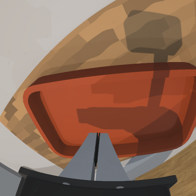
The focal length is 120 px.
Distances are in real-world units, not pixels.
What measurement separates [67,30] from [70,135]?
0.481 ft

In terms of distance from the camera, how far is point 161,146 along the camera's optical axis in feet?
0.537

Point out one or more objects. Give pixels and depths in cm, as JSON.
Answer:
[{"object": "tray", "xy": [118, 106], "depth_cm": 14.8}]

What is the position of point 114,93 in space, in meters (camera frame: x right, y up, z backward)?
(0.019, 0.005, -0.139)

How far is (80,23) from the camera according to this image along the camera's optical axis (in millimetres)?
106

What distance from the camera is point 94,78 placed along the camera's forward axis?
0.355 ft

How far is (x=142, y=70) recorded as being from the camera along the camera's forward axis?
0.103m

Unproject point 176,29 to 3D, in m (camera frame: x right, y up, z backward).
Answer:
(0.078, 0.071, -0.096)

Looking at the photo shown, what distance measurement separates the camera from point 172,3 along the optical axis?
0.082 m

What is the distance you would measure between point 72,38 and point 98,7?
4.1 centimetres

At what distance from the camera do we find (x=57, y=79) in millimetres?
117

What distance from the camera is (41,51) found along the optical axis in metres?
0.123

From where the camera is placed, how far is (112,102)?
0.146 m

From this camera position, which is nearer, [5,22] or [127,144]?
[5,22]

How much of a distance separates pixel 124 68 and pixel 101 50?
0.100 feet

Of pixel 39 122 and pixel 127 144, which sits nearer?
pixel 39 122

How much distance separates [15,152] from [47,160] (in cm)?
10.1
